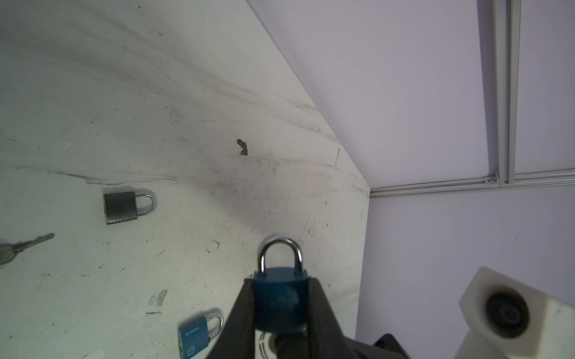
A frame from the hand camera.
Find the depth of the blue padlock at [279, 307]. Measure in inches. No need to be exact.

It's roughly 3 inches from the lens.

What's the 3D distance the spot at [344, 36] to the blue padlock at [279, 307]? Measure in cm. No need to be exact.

Estimated: 53 centimeters.

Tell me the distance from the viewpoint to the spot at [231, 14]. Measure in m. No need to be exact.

Its depth is about 0.40 meters.

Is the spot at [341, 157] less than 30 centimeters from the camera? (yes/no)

no

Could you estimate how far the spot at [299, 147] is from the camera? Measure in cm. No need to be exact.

It's 51 centimeters away.

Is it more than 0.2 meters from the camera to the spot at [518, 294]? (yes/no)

no

